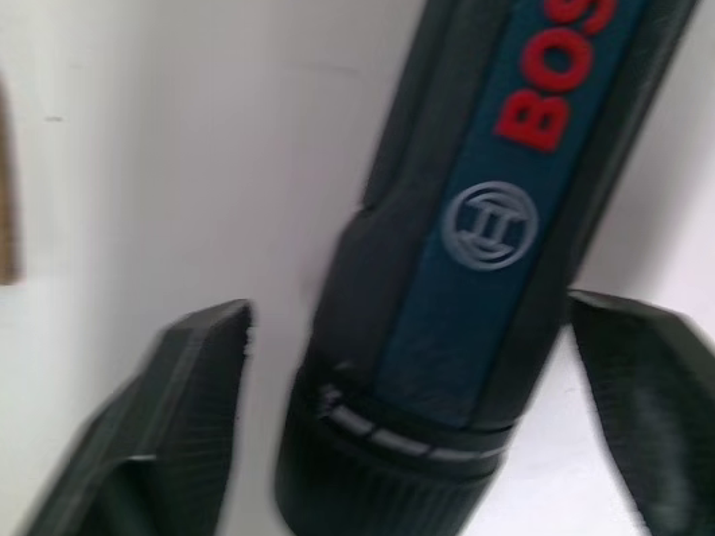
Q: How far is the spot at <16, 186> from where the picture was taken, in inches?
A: 4.2 inches
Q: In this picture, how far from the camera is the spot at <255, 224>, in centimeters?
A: 10.2 centimeters
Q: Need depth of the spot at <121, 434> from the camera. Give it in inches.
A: 2.5 inches
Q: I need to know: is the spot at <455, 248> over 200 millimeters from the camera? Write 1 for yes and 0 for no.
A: 0
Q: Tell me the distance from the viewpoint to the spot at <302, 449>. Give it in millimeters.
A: 90 millimeters
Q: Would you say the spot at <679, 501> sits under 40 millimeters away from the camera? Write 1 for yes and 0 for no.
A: 0
